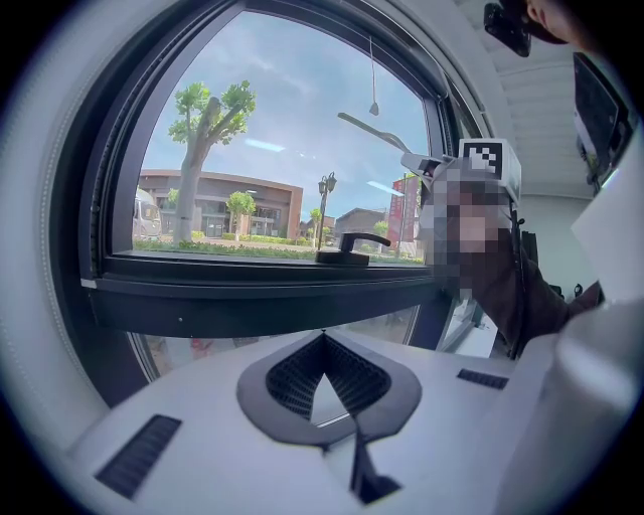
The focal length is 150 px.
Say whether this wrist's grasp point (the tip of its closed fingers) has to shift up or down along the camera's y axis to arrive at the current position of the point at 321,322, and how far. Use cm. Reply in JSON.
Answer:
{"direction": "down", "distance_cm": 5.8}

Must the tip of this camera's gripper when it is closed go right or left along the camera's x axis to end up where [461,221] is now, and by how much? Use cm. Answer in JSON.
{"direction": "right", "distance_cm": 18.8}

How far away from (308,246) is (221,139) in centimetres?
24.9

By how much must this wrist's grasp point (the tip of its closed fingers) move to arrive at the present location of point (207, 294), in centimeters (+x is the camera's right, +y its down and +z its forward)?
(-14.6, -0.7, 4.6)

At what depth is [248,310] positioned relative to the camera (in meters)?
0.186

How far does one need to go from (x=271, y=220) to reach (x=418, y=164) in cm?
26.6

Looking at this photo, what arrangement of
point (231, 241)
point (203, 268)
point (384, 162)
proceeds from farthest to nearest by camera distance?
point (384, 162), point (231, 241), point (203, 268)

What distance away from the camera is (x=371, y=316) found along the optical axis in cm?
30.0

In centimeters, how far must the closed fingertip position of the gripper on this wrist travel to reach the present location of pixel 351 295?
15.7

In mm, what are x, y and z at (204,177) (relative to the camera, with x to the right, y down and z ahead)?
(-188, -127, 192)

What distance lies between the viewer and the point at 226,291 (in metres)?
0.166

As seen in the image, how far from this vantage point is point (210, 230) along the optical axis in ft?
0.689

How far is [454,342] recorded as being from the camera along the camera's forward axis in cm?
100.0

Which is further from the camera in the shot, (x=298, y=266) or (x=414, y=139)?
(x=414, y=139)

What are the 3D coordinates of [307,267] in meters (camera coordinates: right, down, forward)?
(-0.023, 0.017, 0.238)

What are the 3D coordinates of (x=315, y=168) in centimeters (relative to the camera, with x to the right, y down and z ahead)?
(-1.3, -17.2, 27.3)

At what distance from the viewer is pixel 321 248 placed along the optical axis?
298mm

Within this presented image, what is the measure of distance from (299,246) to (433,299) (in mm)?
482

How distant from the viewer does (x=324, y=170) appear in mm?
281

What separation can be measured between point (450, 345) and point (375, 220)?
1434 millimetres

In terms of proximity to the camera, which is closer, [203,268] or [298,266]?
[203,268]

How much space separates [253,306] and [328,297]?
11.4 centimetres

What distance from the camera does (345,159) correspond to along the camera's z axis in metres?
0.299

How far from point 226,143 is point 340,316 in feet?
1.187

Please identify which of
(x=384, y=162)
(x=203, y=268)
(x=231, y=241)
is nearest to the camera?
(x=203, y=268)

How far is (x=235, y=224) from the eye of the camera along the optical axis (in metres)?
0.227

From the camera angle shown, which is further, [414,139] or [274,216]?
[414,139]
